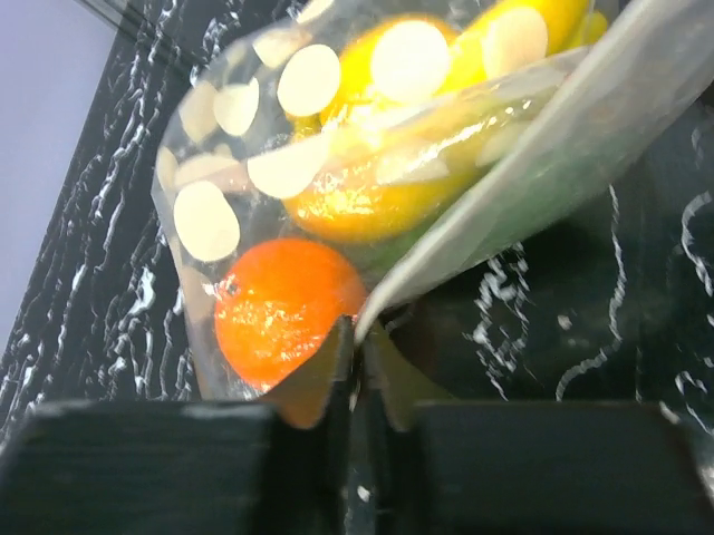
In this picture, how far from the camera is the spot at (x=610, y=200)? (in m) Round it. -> around 0.19m
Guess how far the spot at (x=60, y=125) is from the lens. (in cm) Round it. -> around 55cm
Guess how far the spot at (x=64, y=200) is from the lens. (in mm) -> around 510mm
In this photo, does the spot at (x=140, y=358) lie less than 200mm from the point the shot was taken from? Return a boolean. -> false
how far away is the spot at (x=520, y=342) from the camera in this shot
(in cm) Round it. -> around 20cm
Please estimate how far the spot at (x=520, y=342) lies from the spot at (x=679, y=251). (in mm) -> around 73mm
